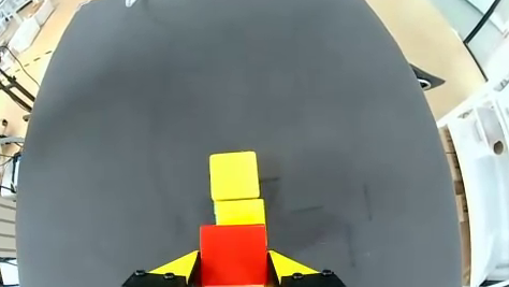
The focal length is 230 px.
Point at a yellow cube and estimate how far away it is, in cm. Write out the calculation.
Pixel: (233, 174)
Edges: (211, 177), (258, 174)
Apparent size = √((258 - 211)² + (177 - 174)²) = 47 px
True size ≈ 3.0 cm
Distance from the camera = focal length × true size / apparent size = 230 × 3.0 / 47 = 14.7 cm
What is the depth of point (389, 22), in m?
1.309
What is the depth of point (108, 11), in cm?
33.2
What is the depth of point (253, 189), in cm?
14.0
